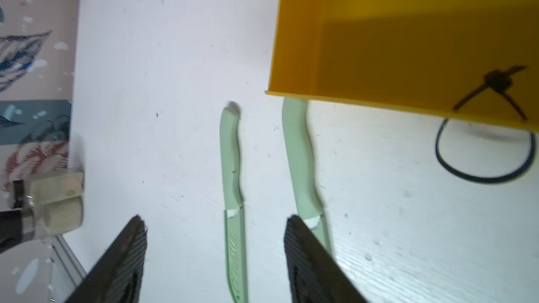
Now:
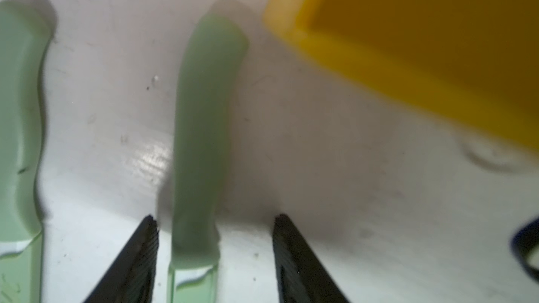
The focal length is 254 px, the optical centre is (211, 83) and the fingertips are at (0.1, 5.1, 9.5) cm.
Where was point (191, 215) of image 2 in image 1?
[301, 187]
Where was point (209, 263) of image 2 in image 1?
[317, 214]
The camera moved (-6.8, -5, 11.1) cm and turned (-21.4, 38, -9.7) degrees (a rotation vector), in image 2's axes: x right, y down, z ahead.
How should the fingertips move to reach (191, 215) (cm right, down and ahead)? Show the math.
Same point in image 1: (301, 187)
Lens distortion: small
Without the rotation = (301, 187) rotated by (21.4, -38, 9.7) degrees = (115, 83)
Shift in y = 83 - 215 = -132 px
Pixels from centre = 83 - 83 = 0 px
Depth = (focal length * move down - pixels from centre * move ahead) / shift = (254 * (-5) - 0 * 11.1) / (-132) = (-1270 - 0) / (-132) = -1270 / (-132) = 9.6 cm
Right of the camera ≈ -0.8 cm
Down from the camera ≈ 4.7 cm
Offset = (right, down, depth) - fingertips = (-0.8, 4.7, 9.6) - (0.1, 5.1, 9.5) = (-0.9, -0.4, 0.1) cm
If I closed now, would that point be between the fingertips? yes
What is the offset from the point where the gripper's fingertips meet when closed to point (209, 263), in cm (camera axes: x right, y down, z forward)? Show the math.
Same point in image 1: (317, 214)
Lens distortion: small
Without the rotation = (317, 214) rotated by (21.4, -38, 9.7) degrees = (125, 105)
Shift in y = 105 - 263 = -158 px
Pixels from centre = 105 - 83 = 22 px
Depth = (focal length * move down - pixels from centre * move ahead) / shift = (254 * (-5) - 22 * 11.1) / (-158) = (-1270 - 244.2) / (-158) = -1514.2 / (-158) = 9.6 cm
Right of the camera ≈ -0.1 cm
Down from the camera ≈ 6.3 cm
Offset = (right, down, depth) - fingertips = (-0.1, 6.3, 9.6) - (0.1, 5.1, 9.5) = (-0.2, 1.2, 0.1) cm
If I closed now, would that point be between the fingertips? maybe
